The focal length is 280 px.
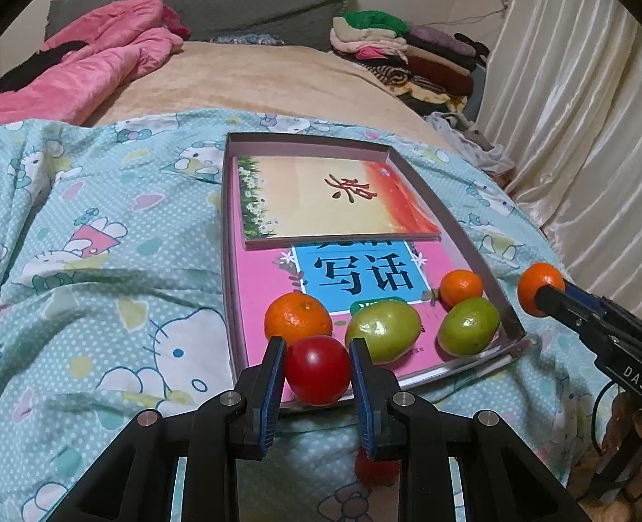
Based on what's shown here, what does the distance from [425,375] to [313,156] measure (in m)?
0.275

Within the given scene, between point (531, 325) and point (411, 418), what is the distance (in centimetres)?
27.4

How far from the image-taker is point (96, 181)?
8.92 inches

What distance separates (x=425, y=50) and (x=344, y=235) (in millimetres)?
1709

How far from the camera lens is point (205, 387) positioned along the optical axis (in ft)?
0.474

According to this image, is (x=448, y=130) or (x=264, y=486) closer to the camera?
(x=264, y=486)

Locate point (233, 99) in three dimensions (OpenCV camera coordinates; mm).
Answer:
(-165, -307, 449)

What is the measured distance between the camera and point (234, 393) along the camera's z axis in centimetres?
7.5

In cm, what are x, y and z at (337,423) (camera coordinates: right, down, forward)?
(0.9, 9.2, 14.0)

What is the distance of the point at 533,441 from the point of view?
0.498 ft

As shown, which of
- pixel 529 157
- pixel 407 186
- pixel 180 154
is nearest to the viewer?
pixel 180 154

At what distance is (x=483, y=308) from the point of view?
0.178 m

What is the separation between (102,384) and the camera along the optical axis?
0.121 m

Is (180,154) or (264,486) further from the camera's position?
(180,154)

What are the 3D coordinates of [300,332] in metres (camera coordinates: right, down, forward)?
(-0.011, 0.039, 0.150)

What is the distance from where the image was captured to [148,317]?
0.538ft

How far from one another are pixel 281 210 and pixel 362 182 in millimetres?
114

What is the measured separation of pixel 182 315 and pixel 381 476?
0.161 meters

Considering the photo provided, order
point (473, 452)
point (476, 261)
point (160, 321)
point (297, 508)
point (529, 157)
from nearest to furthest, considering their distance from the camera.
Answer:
point (473, 452), point (297, 508), point (160, 321), point (476, 261), point (529, 157)

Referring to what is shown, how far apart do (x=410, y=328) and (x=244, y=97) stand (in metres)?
0.529

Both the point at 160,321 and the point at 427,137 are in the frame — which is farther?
the point at 427,137

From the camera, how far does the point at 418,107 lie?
54.16 inches

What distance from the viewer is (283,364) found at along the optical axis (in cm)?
10.3
